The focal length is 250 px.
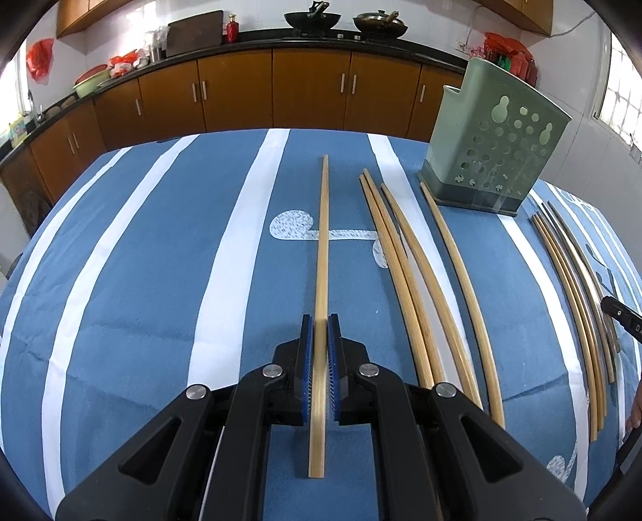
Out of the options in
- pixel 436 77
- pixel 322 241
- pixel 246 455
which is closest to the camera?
pixel 246 455

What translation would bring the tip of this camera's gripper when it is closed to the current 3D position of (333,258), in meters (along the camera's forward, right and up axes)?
(0.031, 0.009, 0.036)

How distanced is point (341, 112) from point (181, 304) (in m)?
1.298

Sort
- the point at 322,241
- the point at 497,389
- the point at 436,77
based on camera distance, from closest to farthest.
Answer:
1. the point at 497,389
2. the point at 322,241
3. the point at 436,77

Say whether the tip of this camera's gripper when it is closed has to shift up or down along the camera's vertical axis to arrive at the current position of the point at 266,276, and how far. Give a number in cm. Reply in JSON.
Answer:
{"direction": "up", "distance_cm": 2.5}

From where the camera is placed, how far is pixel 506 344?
124 millimetres

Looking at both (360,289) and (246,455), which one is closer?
(246,455)

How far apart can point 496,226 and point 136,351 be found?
313 mm

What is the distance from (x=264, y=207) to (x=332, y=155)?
0.111 meters

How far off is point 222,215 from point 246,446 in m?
0.171

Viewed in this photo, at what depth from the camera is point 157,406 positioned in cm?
9.1

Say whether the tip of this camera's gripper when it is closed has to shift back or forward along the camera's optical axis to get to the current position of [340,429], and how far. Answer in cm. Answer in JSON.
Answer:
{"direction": "back", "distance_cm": 3.4}

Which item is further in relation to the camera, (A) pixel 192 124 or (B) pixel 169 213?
(A) pixel 192 124

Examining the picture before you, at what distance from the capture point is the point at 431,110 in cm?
110.9

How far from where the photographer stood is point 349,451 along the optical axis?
0.089 meters

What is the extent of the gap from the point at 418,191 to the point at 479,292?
4.65 inches

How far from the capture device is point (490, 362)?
0.371 feet

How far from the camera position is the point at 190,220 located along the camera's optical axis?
0.177 metres

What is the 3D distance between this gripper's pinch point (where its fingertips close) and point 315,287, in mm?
25

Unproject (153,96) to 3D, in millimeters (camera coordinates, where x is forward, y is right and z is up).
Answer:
(883, -894, 883)

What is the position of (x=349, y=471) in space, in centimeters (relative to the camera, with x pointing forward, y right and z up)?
(8.2, 1.4, -9.7)

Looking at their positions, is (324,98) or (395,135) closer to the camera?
(324,98)

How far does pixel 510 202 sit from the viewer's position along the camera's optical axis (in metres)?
0.208

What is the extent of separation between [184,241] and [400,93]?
1.339 m

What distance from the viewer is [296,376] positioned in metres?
0.073

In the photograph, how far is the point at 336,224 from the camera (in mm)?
183

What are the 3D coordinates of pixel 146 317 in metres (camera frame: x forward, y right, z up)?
(0.122, -0.107, -0.035)
